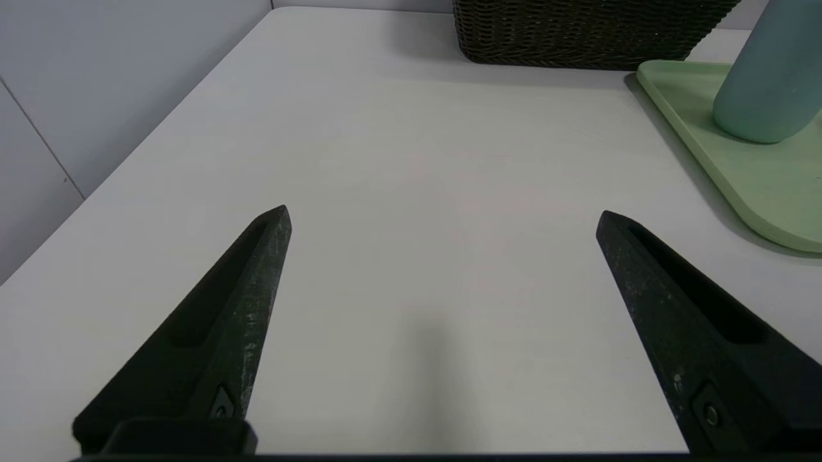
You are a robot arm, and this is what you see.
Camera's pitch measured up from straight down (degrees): 46
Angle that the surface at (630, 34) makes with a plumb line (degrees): 18
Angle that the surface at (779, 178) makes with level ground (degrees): 0
